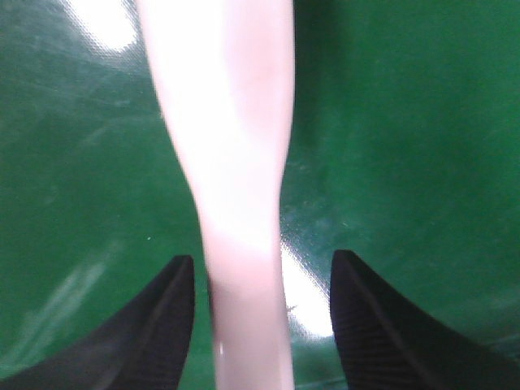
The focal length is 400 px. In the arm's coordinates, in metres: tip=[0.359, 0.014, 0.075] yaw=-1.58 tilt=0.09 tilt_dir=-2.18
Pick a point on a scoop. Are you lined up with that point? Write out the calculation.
Scoop: at (221, 54)
Going straight down, the gripper lands at: (260, 281)
Error right in the image ≈ -0.011 m
Error up in the image ≈ 0.065 m
Image right, in the arm's axes = (cos(yaw), sin(yaw)) = (cos(-1.58), sin(-1.58)) = (-0.009, -1.000)
Image up, in the arm's axes = (-sin(yaw), cos(yaw)) = (1.000, -0.009)
Move = error right · image right + error up · image up = -0.011 · (-0.009, -1.000) + 0.065 · (1.000, -0.009) = (0.065, 0.010) m
Goal = tip + move = (0.359, 0.014) + (0.065, 0.010) = (0.424, 0.024) m
Length of the move = √(0.065² + 0.010²) = 0.066 m
Lined up (within 0.02 m)? 0.066 ≥ 0.02, so no
